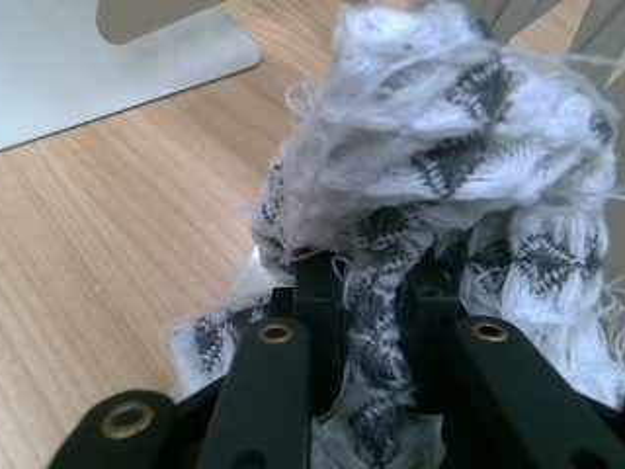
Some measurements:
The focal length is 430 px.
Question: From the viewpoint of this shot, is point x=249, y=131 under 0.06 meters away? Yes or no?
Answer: No.

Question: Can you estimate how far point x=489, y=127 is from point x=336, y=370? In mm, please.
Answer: Around 51 millimeters.

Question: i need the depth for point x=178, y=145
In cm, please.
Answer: Around 13.6 centimeters.

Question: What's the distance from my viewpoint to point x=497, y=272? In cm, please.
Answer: Around 8.4 centimeters.

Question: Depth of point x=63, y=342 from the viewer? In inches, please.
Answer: Around 4.0 inches.

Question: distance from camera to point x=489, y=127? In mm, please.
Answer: Around 74 millimeters.

